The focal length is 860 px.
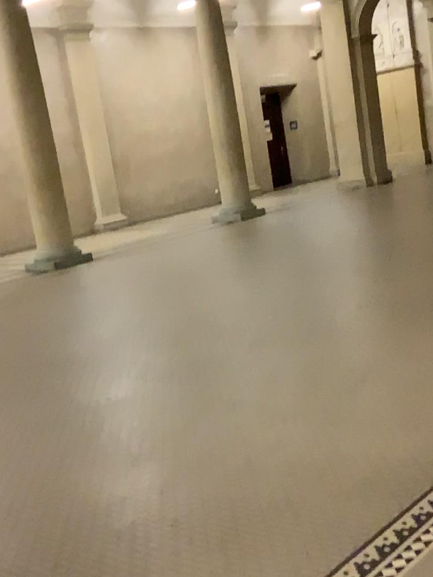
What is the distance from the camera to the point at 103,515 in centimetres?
357

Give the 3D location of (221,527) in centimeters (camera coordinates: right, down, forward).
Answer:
(2, 90, 326)

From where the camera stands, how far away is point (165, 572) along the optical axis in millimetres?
2996

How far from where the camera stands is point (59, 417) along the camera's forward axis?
5.00 m

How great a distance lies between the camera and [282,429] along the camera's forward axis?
4.23m

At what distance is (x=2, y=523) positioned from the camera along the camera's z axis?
12.0 feet

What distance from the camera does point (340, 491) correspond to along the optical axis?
135 inches

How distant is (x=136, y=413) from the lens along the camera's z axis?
484cm

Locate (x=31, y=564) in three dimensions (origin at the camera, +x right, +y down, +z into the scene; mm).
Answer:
(-691, 1028, 3238)

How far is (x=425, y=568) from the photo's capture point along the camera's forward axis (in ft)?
9.02

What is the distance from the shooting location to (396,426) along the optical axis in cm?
405
